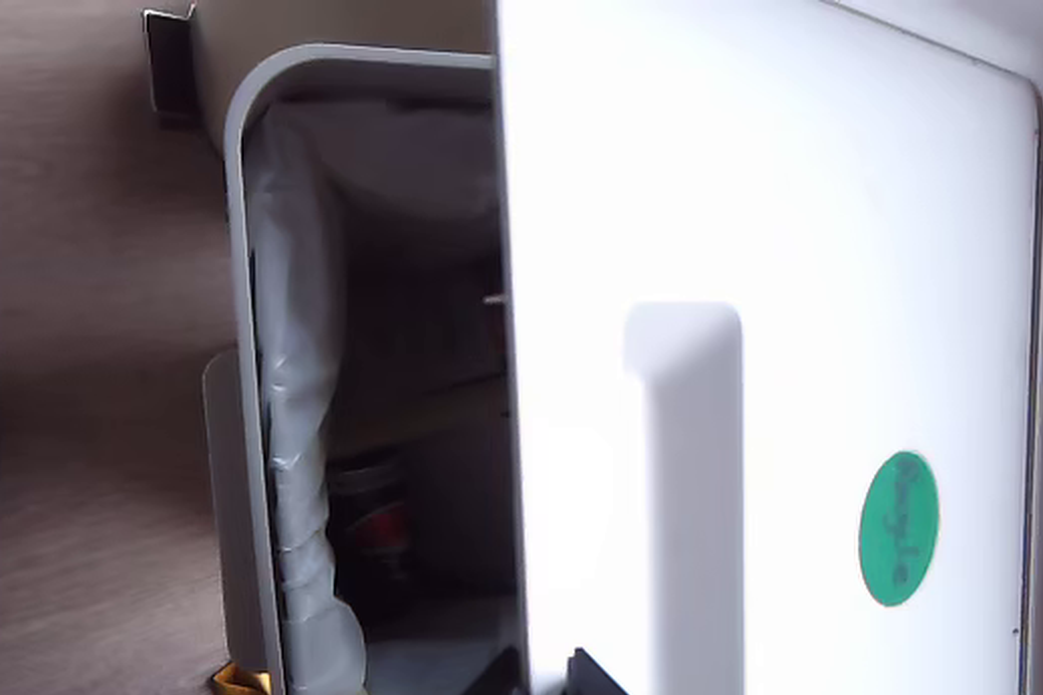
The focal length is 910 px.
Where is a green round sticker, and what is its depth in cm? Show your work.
Location: (903, 507)
Opposite edges: (890, 606), (907, 452)
Span in the image = √((907 − 890)² + (606 − 452)²) = 155 px
True span ≈ 3.6 cm
Distance from the camera = focal length × true span ÷ span in the image = 910 × 3.6 ÷ 155 = 21.1 cm
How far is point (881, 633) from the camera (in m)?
0.209
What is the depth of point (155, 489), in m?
0.868
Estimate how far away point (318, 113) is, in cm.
25.0
